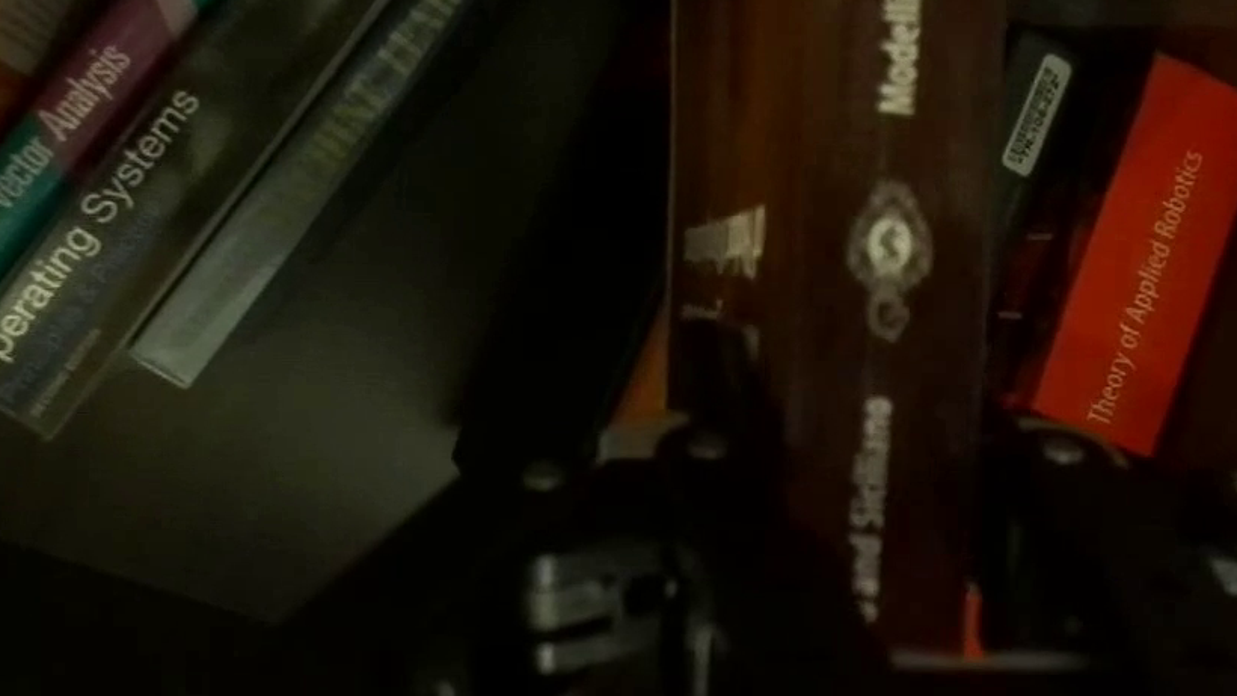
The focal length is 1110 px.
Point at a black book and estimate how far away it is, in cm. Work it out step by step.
Pixel: (59, 319)
Endpoints: (195, 34), (300, 114)
Size in the image = √((300 - 195)² + (114 - 34)²) = 132 px
Real size ≈ 3.7 cm
Distance from the camera = focal length · real size / size in the image = 1110 · 3.7 / 132 = 31.1 cm
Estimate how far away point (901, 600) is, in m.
0.129
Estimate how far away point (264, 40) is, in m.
0.322
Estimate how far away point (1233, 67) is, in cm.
37.0
